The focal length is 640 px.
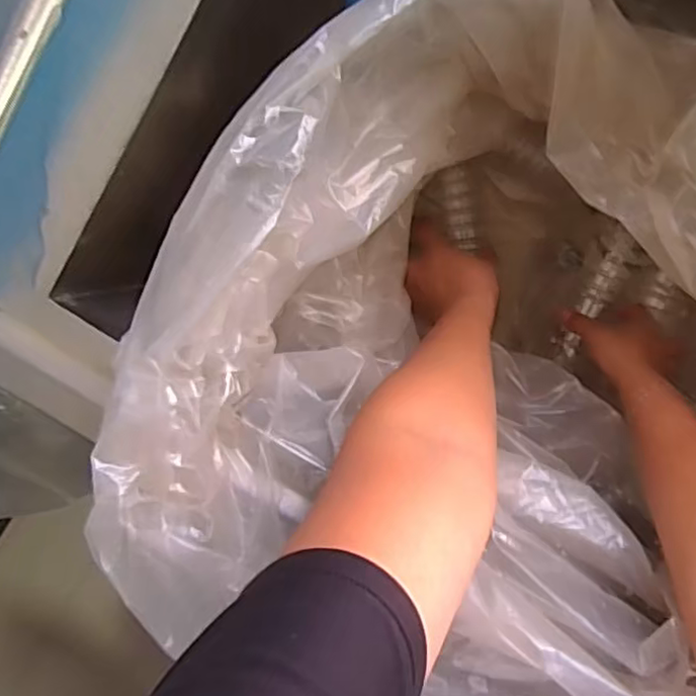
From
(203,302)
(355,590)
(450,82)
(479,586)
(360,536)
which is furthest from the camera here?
(450,82)

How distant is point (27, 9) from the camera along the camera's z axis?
1.177 feet

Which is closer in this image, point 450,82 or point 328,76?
point 328,76

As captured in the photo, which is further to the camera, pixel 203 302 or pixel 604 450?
pixel 604 450

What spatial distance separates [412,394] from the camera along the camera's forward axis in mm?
371

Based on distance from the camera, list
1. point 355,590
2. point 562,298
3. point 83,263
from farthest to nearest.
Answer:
point 562,298, point 83,263, point 355,590

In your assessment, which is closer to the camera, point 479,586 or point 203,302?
point 203,302

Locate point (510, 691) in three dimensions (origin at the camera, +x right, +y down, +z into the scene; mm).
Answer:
(95, 195, 357)

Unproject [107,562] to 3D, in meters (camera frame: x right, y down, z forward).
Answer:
(-0.106, 0.098, 0.305)

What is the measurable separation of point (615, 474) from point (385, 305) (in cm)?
24.3

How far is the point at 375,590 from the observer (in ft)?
0.807

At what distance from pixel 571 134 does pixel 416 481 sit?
0.970ft

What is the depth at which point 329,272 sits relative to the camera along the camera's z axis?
49.2cm

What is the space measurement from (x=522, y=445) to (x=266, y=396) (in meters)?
0.222

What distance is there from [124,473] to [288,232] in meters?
0.145

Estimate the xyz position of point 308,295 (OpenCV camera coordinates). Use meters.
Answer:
(-0.025, -0.037, 0.470)

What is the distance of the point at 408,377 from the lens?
0.386 meters

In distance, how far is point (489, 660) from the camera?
370 millimetres

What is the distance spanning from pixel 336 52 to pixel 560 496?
30.5cm

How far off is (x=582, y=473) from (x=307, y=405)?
25.9 centimetres

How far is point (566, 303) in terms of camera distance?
61.8 cm

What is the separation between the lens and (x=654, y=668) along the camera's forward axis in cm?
36.0

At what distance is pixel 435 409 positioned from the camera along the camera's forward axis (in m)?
0.361
